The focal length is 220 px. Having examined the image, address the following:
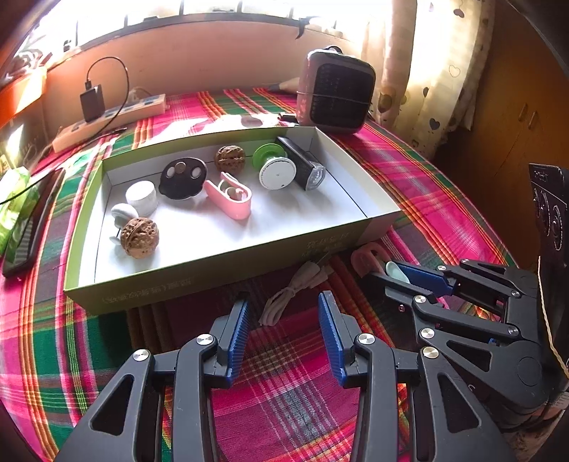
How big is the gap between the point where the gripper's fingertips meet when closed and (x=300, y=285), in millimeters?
14

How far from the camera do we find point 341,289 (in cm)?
14.8

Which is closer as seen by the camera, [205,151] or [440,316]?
[440,316]

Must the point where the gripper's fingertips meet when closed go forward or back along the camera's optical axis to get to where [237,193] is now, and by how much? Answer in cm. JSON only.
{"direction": "forward", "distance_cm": 3.5}

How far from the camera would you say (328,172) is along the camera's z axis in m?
0.230

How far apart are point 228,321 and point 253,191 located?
0.129m

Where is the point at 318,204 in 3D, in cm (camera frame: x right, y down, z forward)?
(3.1, -3.3, 19.5)

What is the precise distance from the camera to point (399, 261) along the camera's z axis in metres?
0.144

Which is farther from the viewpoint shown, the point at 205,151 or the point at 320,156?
the point at 320,156

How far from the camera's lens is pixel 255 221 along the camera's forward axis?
0.171m

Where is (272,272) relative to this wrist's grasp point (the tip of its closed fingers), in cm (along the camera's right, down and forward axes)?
(-0.8, -1.4, 1.6)

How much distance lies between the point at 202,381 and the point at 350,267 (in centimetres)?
13.1

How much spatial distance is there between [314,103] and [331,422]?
0.343m

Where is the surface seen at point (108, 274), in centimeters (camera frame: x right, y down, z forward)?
(-12.5, 2.3, 11.8)

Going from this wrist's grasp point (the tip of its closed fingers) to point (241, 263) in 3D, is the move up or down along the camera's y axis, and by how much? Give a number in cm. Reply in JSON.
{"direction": "up", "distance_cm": 2.2}

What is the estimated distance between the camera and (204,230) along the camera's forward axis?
0.158 m

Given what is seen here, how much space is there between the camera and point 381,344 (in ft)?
0.233

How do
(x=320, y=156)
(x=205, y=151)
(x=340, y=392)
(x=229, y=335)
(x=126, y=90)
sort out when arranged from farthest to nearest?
(x=126, y=90) > (x=320, y=156) > (x=205, y=151) > (x=340, y=392) > (x=229, y=335)

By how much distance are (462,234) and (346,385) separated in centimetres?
27.0

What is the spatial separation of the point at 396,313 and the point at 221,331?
124mm

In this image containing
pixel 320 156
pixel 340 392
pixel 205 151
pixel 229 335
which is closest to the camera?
pixel 229 335

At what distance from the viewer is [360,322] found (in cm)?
13.3

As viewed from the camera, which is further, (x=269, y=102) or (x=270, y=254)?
(x=269, y=102)

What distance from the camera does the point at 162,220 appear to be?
157mm

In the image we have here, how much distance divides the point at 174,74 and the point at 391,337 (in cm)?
61.1

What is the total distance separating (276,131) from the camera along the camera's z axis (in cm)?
21.6

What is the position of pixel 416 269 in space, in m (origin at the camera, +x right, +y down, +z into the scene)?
(0.092, 0.020, 0.132)
